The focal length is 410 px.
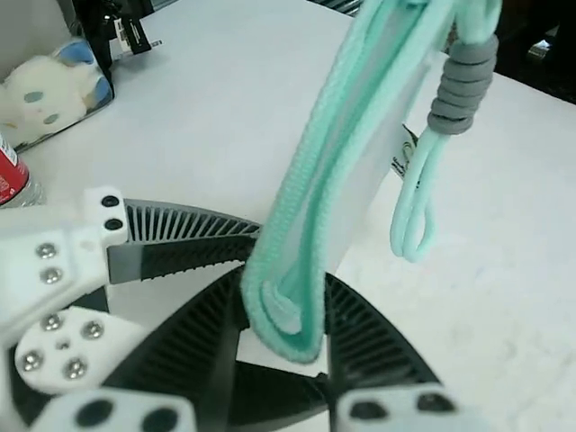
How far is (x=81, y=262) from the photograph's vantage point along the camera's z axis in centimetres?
13.5

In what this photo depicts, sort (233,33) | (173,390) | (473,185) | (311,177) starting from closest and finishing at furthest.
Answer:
(173,390) < (311,177) < (473,185) < (233,33)

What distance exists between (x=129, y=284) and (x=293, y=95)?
0.254m

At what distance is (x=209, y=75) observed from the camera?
18.74 inches

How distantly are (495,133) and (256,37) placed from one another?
30.7 cm

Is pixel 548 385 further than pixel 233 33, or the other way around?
pixel 233 33

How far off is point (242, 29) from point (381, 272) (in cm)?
38.3

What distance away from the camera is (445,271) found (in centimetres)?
29.9

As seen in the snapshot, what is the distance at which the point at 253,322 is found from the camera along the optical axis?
11.8 cm

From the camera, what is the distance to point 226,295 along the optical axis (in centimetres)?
11.7

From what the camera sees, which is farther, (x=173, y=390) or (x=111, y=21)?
(x=111, y=21)

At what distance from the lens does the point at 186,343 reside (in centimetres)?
9.7

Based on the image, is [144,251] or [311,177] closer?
[311,177]

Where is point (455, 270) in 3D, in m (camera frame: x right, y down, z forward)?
(0.126, 0.044, 0.298)

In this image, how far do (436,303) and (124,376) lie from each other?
246 mm

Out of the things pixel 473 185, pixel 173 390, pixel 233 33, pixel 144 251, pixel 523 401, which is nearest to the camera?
pixel 173 390

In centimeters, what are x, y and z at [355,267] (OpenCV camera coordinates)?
(5.4, 4.3, 30.7)

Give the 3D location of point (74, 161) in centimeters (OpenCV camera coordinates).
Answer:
(-20.5, -4.8, 40.4)

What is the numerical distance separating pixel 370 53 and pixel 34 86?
1.261 feet

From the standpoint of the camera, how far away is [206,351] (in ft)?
0.312

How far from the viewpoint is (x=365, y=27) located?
0.344ft

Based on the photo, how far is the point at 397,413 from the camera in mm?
77
